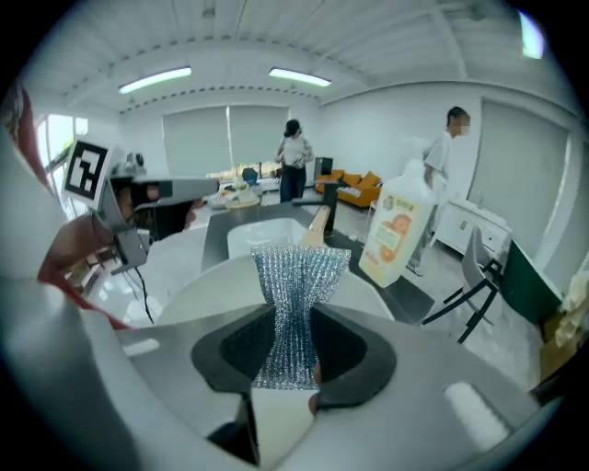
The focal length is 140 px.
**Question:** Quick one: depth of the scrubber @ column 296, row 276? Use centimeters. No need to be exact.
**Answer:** It's roughly 10 cm from the lens.

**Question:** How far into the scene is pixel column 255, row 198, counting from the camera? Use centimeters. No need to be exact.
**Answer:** I'd say 200 cm.

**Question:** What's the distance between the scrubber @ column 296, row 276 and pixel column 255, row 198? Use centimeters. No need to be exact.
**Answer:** 207 cm or so.

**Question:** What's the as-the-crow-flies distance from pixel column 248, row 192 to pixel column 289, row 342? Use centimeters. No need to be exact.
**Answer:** About 216 cm.

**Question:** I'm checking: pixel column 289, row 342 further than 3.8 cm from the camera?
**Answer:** Yep

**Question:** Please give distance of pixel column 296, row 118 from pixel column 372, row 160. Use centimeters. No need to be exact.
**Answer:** They're about 252 cm apart.

